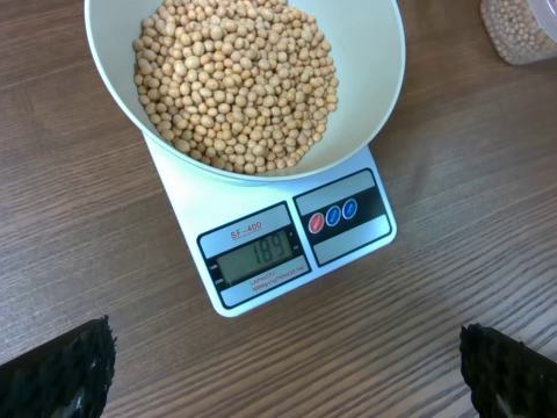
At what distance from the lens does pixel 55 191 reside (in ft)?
0.857

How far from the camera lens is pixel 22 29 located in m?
0.271

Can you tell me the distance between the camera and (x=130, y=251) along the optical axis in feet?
0.872

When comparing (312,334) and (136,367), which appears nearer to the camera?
(136,367)

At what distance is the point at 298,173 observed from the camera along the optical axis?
8.26 inches

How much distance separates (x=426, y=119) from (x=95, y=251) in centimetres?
28.6

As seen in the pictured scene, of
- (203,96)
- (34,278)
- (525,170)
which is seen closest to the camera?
(203,96)

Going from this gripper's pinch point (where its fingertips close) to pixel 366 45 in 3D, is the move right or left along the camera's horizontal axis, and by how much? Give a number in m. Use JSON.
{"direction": "right", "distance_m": 0.053}

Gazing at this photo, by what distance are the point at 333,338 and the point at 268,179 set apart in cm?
15.9

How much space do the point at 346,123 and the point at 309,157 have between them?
0.032 meters

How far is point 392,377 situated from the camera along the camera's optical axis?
29.3cm

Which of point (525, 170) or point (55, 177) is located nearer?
point (55, 177)

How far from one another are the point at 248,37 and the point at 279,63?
0.024 metres

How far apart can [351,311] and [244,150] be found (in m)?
0.152

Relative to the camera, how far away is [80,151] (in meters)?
0.268

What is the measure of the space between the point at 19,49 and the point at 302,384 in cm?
31.2

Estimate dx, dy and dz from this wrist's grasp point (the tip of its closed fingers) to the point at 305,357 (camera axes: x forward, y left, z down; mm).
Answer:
(186, -17, 77)

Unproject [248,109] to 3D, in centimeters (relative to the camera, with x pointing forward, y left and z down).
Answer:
(23.0, 1.8, -6.0)

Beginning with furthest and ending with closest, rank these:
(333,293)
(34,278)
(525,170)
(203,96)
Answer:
(525,170) > (333,293) > (34,278) > (203,96)

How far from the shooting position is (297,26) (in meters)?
0.259

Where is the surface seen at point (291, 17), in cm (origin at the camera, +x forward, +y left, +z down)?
(25.9, -0.9, -13.2)

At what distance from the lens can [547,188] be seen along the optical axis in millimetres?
347

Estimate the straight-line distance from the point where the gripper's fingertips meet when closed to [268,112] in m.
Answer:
0.169

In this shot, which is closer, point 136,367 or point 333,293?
point 136,367

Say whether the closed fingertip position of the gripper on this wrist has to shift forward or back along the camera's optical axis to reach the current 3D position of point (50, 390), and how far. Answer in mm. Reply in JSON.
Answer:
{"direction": "back", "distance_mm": 20}

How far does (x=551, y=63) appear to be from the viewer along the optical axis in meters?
0.369

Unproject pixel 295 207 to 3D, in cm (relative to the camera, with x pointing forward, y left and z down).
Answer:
(27.3, -1.2, -0.1)
